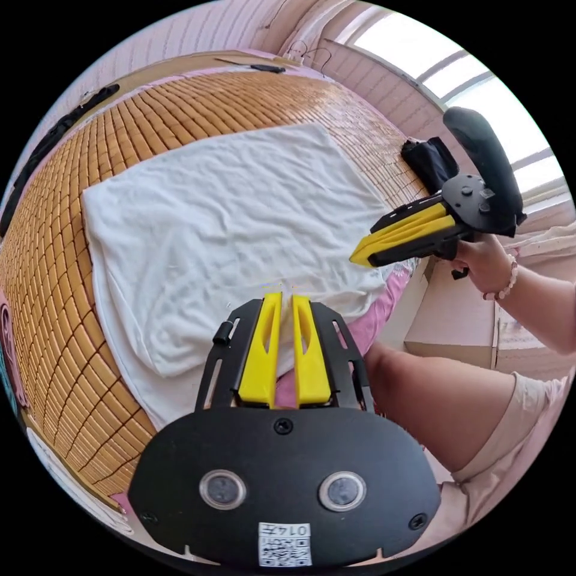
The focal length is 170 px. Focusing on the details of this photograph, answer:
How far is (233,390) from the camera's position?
0.061 meters

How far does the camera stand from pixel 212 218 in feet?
0.526

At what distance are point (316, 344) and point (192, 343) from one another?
11.8cm

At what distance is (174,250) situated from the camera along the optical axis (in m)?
0.142

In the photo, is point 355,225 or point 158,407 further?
point 355,225

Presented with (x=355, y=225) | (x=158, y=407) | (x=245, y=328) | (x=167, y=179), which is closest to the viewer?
(x=245, y=328)

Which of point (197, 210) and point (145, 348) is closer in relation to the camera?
point (145, 348)

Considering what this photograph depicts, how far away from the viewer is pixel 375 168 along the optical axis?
295mm

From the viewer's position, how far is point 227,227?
0.164m

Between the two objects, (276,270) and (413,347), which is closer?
(276,270)

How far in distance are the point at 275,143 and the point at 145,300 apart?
0.924 ft

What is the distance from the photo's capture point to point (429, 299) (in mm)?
1047

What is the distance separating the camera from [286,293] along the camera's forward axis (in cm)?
17.7

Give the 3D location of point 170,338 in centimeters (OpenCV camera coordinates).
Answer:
(-11.0, 4.1, 12.9)

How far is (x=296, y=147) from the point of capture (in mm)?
218

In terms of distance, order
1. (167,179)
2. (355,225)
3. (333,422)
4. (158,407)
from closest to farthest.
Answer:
1. (333,422)
2. (158,407)
3. (167,179)
4. (355,225)

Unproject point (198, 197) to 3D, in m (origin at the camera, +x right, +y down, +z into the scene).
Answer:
(-0.104, -0.110, 0.158)

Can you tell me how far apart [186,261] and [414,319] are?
4.488 ft

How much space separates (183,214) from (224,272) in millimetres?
82

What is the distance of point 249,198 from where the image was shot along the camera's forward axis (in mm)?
178

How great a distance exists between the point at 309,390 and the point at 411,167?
704mm

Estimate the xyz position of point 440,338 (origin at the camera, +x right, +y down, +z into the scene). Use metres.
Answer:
(0.910, 0.265, 0.765)

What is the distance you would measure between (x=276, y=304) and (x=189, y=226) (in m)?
0.129
